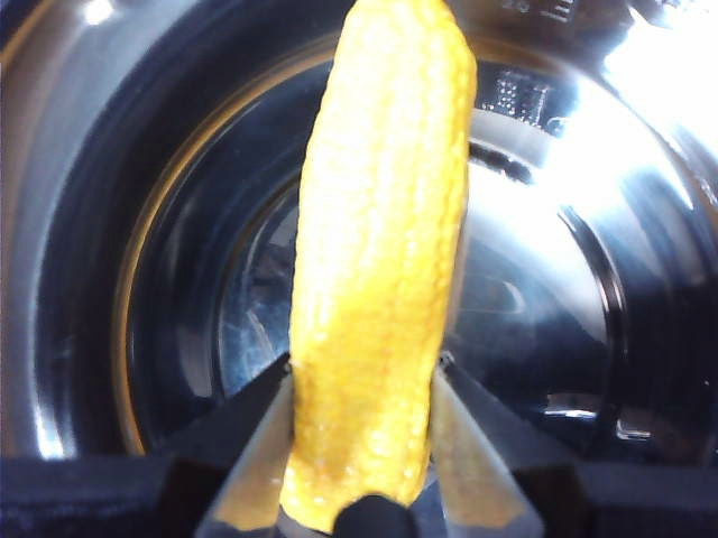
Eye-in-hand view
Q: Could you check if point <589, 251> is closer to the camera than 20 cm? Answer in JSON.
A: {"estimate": true}
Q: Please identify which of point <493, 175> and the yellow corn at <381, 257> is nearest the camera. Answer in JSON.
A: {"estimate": "yellow corn at <381, 257>"}
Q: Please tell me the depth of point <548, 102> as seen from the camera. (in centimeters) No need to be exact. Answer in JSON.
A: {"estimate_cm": 15}
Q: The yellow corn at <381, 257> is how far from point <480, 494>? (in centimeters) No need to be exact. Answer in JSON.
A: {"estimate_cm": 5}
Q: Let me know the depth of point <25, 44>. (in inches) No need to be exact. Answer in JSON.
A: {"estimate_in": 4}
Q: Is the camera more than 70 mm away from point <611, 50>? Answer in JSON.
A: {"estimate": true}
